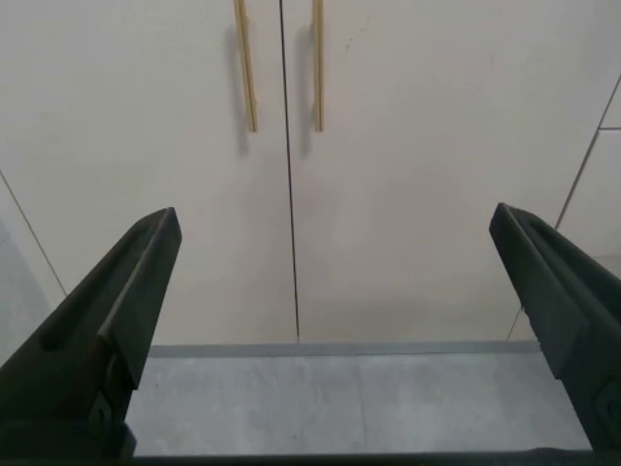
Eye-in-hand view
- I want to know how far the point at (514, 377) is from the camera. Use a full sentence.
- In this image, the depth of the point at (514, 377) is roughly 0.868 m.
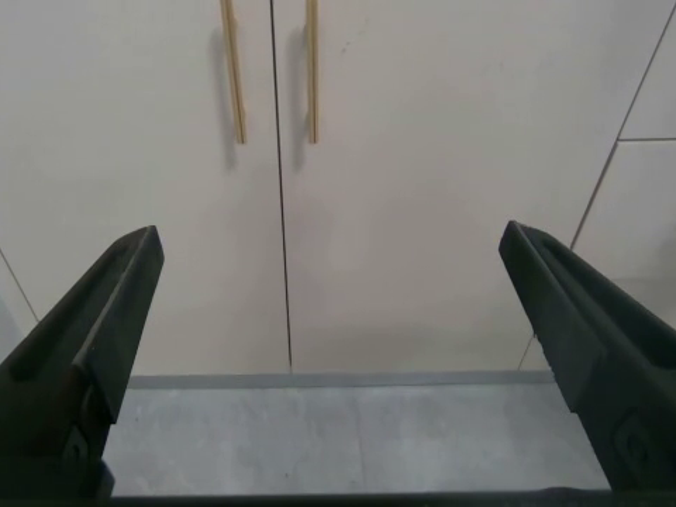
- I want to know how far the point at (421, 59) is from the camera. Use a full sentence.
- In this image, the depth of the point at (421, 59) is roughly 0.495 m.
